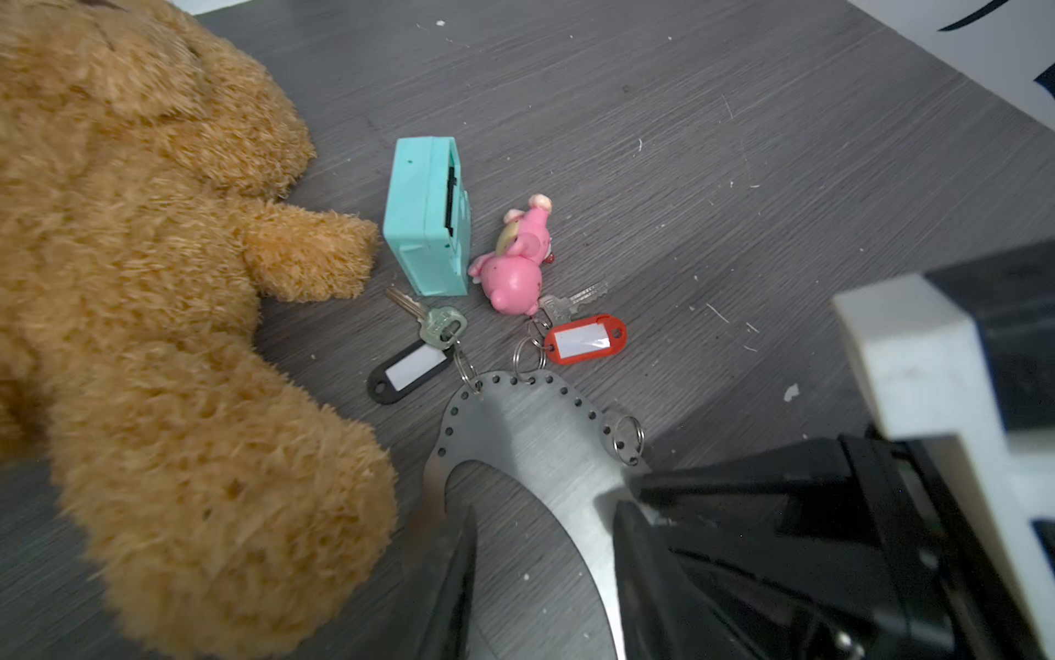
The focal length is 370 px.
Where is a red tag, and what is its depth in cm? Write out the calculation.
Location: (591, 337)
Edges: (546, 350), (626, 329)
Apparent span = √((626 − 546)² + (350 − 329)²) = 83 px
Actual span ≈ 4.9 cm
Depth = focal length × actual span ÷ apparent span = 370 × 4.9 ÷ 83 = 21.8 cm
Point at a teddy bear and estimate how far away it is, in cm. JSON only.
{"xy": [228, 496], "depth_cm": 9.8}
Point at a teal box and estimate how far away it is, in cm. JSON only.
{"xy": [426, 209], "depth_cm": 17.3}
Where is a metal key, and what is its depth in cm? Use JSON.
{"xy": [445, 324], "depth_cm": 21.3}
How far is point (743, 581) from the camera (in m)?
0.13
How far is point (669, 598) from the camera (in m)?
0.06
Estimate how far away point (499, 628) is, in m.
0.16
